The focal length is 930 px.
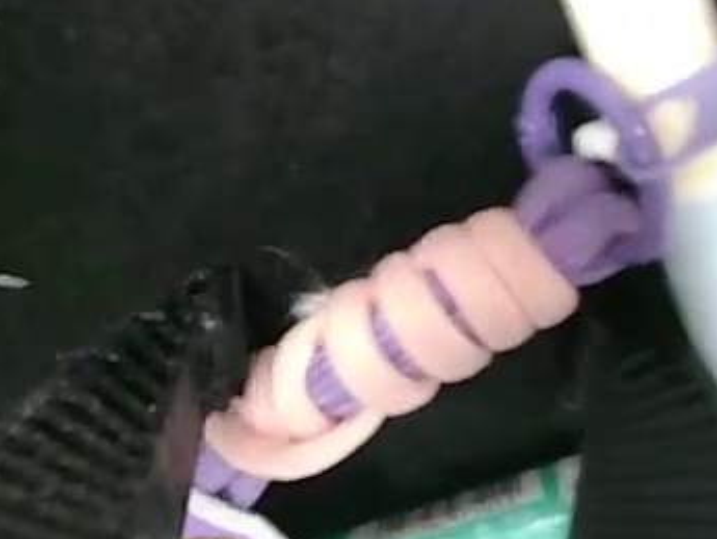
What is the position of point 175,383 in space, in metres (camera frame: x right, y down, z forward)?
(-0.021, 0.013, 0.109)

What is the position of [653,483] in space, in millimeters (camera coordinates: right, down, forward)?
(29, 21, 97)

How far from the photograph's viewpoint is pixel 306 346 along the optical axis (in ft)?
0.403

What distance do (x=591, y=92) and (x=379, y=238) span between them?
0.034 m

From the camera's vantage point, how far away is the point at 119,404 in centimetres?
10.5

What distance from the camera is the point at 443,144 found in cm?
11.9

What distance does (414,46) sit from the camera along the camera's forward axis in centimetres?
11.2

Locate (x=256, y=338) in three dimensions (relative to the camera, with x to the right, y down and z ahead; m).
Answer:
(-0.015, 0.010, 0.134)

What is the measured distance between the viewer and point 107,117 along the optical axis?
11.6 cm

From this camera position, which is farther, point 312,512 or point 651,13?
point 312,512

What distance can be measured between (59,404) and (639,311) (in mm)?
71

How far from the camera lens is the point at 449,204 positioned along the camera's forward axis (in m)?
0.124

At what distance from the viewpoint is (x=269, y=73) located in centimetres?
11.4

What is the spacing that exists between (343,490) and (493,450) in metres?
0.024

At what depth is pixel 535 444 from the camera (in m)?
0.147

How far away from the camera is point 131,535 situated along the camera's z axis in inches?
3.66

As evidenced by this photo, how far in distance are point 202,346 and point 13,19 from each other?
1.79 inches

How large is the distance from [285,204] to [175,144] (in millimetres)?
16

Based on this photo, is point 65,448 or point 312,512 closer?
point 65,448

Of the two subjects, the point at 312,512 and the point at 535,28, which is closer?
the point at 535,28

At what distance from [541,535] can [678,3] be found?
0.076 m
